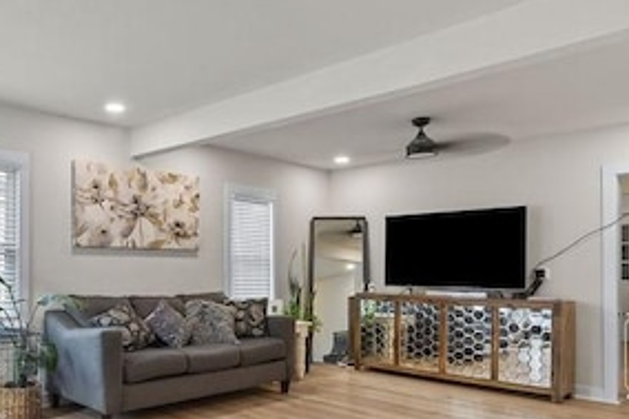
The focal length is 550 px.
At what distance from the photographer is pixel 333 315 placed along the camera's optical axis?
22.0ft

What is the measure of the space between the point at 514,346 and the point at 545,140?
186 cm

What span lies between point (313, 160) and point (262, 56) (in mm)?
3090

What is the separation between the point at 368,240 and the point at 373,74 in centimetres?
342

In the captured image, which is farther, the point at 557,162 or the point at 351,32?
the point at 557,162

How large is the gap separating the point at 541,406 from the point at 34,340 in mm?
3984

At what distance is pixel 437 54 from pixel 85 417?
321 centimetres

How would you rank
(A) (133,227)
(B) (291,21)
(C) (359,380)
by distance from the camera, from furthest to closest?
(C) (359,380) > (A) (133,227) > (B) (291,21)

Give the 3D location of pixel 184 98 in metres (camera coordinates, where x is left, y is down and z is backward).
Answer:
(0.96, -0.79, -3.97)

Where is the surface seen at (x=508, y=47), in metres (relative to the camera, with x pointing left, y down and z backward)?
(-0.81, -0.71, -2.98)

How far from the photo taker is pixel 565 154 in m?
5.68

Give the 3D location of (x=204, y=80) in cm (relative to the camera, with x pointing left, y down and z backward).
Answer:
(74, -82, -363)

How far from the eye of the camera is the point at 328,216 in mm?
6834

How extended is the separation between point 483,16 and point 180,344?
2.84 meters

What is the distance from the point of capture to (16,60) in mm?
2988

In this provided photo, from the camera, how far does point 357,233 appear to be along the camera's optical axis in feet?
21.8

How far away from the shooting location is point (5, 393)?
3057mm

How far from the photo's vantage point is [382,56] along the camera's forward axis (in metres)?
3.35

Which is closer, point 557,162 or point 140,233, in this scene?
point 140,233

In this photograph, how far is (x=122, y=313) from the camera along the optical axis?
399cm

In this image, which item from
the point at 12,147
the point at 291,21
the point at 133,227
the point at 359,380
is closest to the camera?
the point at 291,21

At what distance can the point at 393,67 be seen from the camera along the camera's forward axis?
331 centimetres

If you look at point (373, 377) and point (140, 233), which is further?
point (373, 377)
